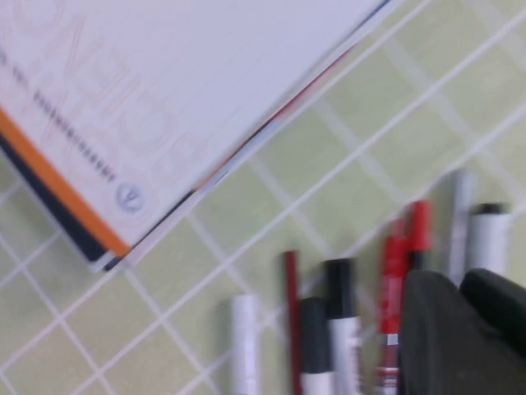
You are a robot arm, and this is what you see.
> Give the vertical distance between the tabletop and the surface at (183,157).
Its height is 58 millimeters.
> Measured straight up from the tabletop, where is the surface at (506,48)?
It's 0 millimeters up.
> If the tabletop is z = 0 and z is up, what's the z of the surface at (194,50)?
It's 60 millimeters up.
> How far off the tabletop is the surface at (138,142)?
Its height is 59 millimeters.
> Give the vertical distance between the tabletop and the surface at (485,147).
It's 0 millimeters up.
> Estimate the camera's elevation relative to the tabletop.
The camera is at 281 millimeters.
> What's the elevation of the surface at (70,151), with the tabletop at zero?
Its height is 60 millimeters.
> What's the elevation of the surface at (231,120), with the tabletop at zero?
Its height is 58 millimeters.
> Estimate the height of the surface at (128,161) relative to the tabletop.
It's 59 millimeters up.
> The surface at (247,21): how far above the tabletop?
It's 60 millimeters up.
